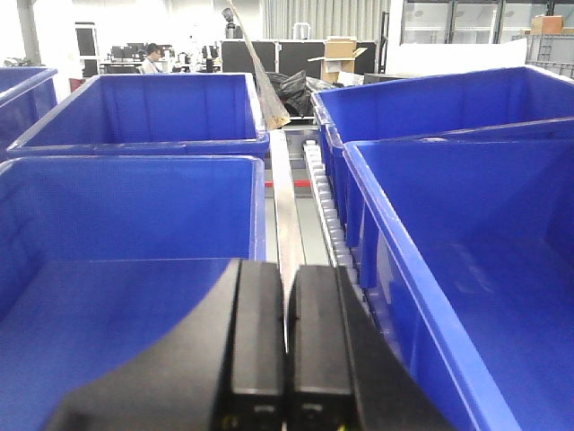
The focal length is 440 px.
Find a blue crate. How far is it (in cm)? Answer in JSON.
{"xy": [174, 114], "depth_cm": 104.0}
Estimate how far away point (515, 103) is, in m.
0.961
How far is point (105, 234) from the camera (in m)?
0.616
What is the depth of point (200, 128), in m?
1.054
